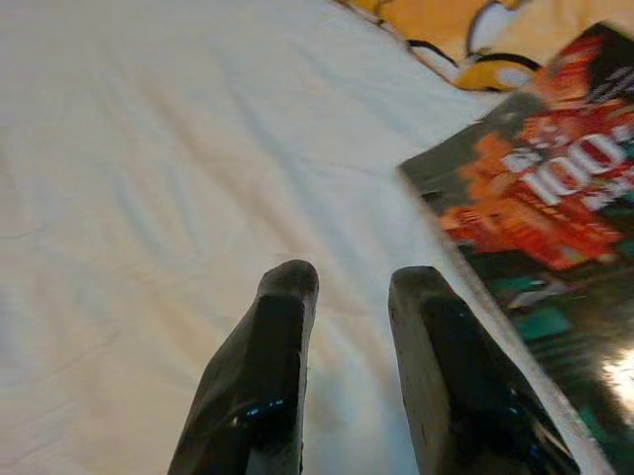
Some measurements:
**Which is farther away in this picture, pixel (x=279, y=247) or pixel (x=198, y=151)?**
Pixel (x=198, y=151).

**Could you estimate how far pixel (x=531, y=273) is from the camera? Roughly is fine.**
8 inches.

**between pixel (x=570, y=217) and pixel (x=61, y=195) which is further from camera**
Pixel (x=61, y=195).

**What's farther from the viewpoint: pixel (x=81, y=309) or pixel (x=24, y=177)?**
Pixel (x=24, y=177).

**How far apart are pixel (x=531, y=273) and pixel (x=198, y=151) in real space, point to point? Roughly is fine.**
9 inches.

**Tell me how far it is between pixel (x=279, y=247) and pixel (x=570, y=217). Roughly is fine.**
6 inches.

